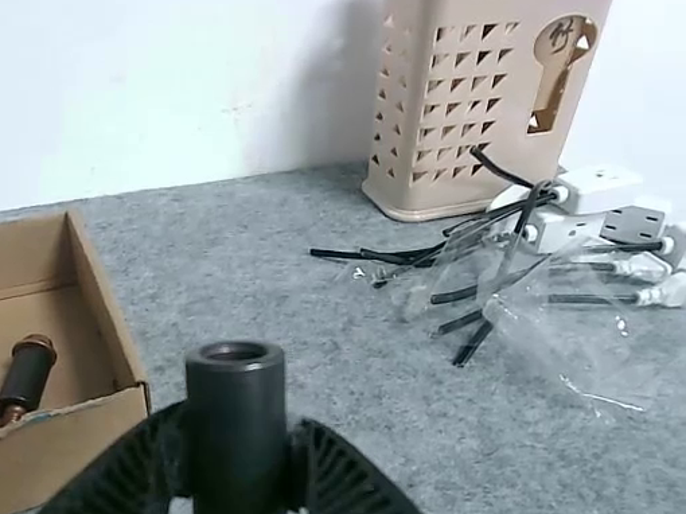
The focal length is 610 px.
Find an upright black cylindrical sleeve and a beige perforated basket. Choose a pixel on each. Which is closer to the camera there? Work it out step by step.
Upright black cylindrical sleeve: pixel (236, 401), depth ≈ 11.3 cm
Beige perforated basket: pixel (484, 90), depth ≈ 41.2 cm
Comparison: 11.3 < 41.2
Closer to the camera: upright black cylindrical sleeve
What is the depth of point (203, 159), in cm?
52.2
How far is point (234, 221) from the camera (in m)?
0.449
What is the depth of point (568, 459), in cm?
28.2
